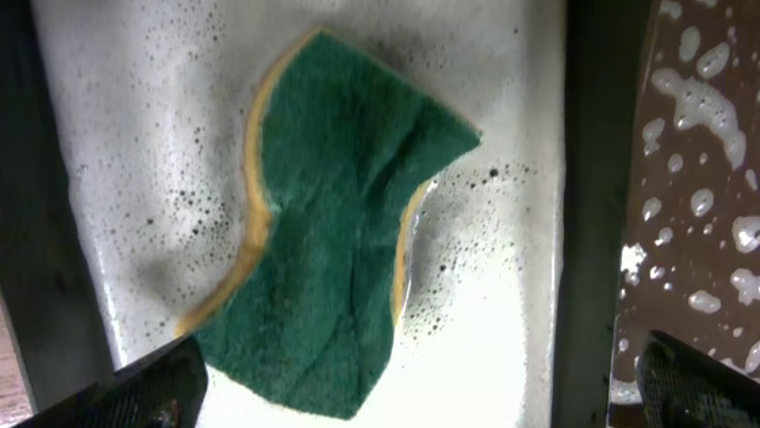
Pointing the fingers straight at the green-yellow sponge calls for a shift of 2 cm left and 3 cm up.
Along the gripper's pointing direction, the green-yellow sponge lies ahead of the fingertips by 7 cm.
